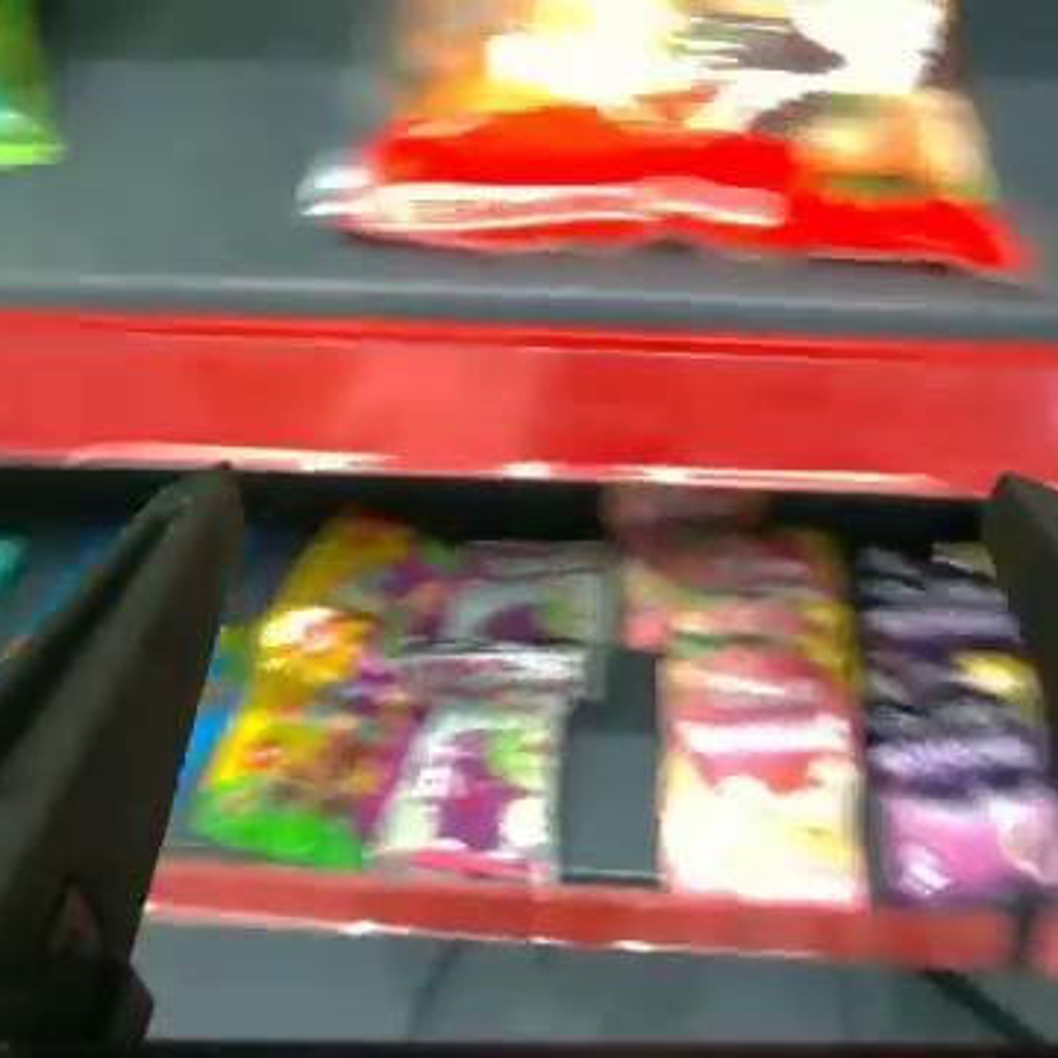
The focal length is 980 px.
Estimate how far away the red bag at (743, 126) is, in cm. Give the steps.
Actual size: about 15.0 cm
Opposite edges: (395, 110), (983, 137)
Size in pixels = sqrt((983 - 395)^2 + (137 - 110)^2) = 589 px
Distance = focal length * actual size / size in pixels = 980 * 15.0 / 589 = 25.0 cm
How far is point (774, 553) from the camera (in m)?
0.686
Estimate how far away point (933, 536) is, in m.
0.699
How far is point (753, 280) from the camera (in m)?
0.246
